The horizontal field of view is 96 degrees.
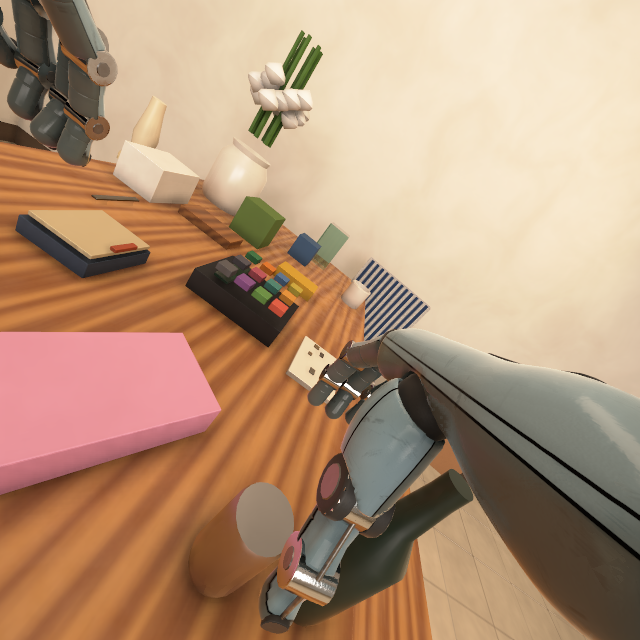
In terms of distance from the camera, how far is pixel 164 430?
0.319 meters

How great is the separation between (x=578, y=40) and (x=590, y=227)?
0.894 meters

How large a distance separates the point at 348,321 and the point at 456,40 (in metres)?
1.544

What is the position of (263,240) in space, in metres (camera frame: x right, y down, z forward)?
(-0.205, -0.289, 1.041)

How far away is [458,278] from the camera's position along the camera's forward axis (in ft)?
5.971

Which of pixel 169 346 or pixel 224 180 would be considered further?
pixel 224 180

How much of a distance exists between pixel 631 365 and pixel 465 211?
1486 mm

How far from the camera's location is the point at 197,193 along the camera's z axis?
43.45 inches

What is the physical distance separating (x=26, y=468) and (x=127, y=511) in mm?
95

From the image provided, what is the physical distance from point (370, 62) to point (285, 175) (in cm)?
71.6

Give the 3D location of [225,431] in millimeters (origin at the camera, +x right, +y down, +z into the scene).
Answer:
(-135, 159, 409)

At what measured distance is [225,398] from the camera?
1.486 feet

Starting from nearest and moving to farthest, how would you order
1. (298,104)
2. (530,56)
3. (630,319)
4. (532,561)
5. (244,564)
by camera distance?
(532,561) < (244,564) < (298,104) < (530,56) < (630,319)

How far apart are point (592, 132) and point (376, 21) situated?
1238 millimetres

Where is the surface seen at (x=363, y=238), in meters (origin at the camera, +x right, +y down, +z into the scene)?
(0.277, -0.520, 1.825)

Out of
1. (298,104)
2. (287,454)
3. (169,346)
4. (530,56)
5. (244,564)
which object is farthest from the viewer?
(530,56)

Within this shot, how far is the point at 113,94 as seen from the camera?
5.769ft

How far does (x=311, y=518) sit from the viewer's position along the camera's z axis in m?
0.114

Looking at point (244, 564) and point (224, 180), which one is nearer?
point (244, 564)

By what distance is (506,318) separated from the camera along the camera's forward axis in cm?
186.0

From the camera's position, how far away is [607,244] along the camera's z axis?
162.8 centimetres

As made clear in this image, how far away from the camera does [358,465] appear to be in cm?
10.3

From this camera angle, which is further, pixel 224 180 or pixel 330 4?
pixel 330 4
